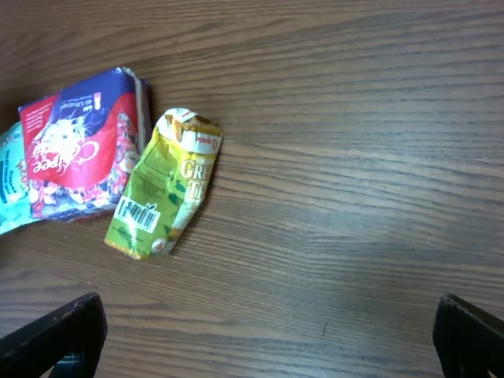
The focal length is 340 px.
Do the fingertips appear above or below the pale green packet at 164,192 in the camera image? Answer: In the camera image, the fingertips are below the pale green packet at 164,192.
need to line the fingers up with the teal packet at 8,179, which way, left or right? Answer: My answer: left.
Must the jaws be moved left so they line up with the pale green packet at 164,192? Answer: yes
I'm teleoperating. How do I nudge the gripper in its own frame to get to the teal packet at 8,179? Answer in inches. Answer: The gripper should go 11.0 in left, 2.8 in down and 10.2 in forward.
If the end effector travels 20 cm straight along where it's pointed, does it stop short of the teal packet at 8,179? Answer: yes
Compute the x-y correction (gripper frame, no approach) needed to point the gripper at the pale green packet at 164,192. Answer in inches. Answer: Move 3.6 in left and 2.2 in down.
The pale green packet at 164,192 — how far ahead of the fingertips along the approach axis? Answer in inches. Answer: Roughly 7.7 in.
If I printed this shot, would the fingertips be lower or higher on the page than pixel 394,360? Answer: In the shot, the fingertips appear higher than pixel 394,360.
